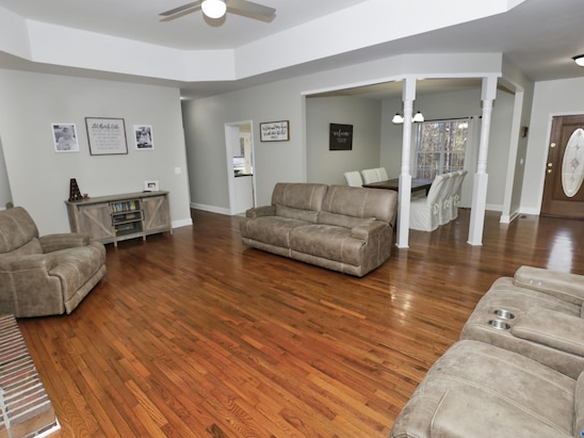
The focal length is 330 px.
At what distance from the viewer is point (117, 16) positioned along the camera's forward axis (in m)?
3.84

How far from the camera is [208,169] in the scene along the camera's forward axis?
7618 mm

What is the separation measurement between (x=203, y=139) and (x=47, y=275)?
526 cm

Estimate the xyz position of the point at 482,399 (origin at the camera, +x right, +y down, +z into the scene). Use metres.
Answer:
(0.68, 0.65, 1.20)

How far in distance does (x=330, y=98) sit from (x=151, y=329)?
19.4ft

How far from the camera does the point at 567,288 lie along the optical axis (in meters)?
2.11

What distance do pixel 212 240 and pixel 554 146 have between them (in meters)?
6.79

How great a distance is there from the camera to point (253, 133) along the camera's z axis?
21.0 ft

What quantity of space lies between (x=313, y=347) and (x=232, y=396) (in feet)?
2.35

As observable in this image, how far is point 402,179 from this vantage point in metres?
4.69

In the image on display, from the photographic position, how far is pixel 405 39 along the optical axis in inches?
147

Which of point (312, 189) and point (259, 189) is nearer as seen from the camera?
point (312, 189)

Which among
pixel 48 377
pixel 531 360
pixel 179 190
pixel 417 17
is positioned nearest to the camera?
pixel 531 360

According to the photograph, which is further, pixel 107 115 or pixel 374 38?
pixel 107 115

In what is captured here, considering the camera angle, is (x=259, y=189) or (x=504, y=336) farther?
(x=259, y=189)

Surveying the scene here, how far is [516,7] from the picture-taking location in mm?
2952

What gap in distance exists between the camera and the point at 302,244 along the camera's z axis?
408cm

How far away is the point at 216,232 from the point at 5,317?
134 inches

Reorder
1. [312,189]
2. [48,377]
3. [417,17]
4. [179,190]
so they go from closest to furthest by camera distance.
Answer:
1. [48,377]
2. [417,17]
3. [312,189]
4. [179,190]

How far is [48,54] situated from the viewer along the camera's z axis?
13.3 feet

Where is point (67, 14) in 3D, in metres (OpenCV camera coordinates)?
(-2.62, -2.39, 3.73)

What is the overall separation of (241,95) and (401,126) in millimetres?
4352

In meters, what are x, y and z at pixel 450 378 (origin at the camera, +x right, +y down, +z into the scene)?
(0.66, 0.67, 1.39)
